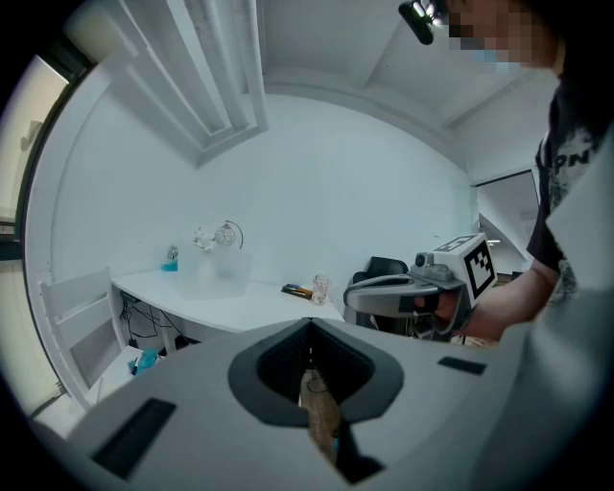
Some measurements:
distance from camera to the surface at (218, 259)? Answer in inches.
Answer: about 29.7 inches
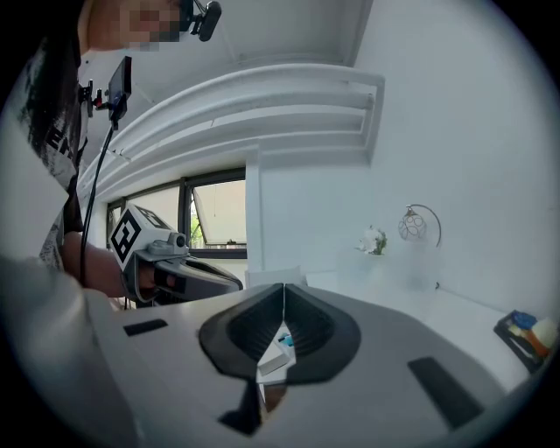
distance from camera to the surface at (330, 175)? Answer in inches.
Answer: about 38.8 inches
